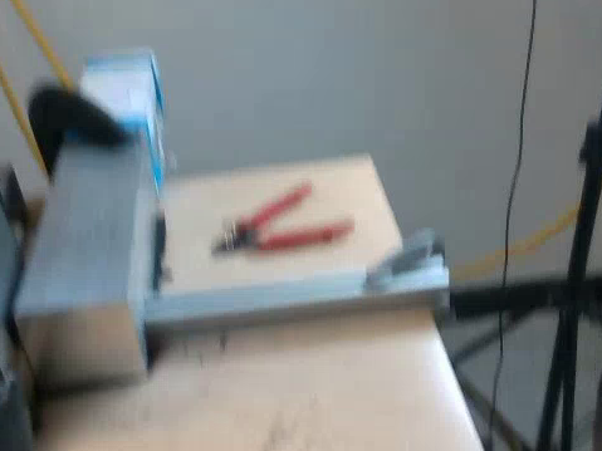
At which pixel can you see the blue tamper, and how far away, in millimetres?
Not in frame
Tell me the distance from the viewpoint to the point at (440,416).
527mm
Point to a black stand, then give the depth in millimetres.
(580,258), 1036mm
For this photo, is the blue box or the point at (179,132) closer to the camera?
The blue box
